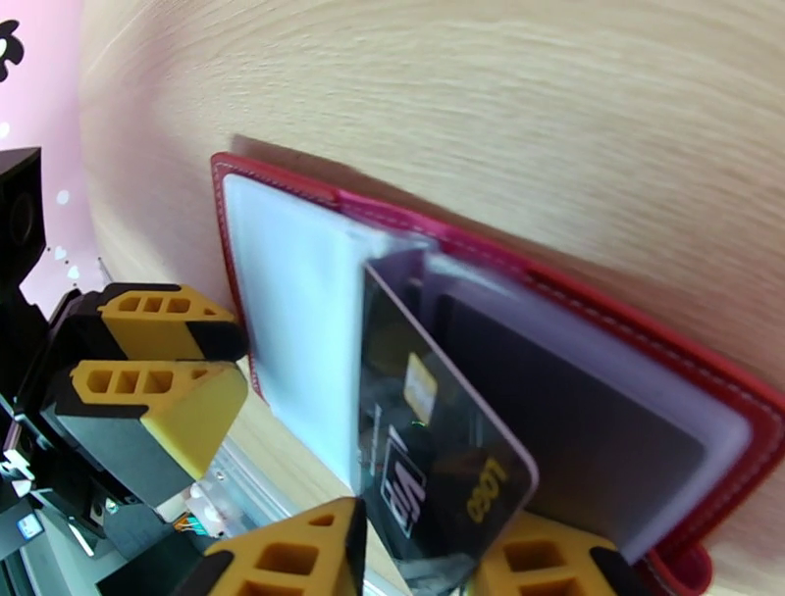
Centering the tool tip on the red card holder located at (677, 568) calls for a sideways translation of 5.5 cm to the right.
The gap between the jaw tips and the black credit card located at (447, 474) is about 3.2 cm.
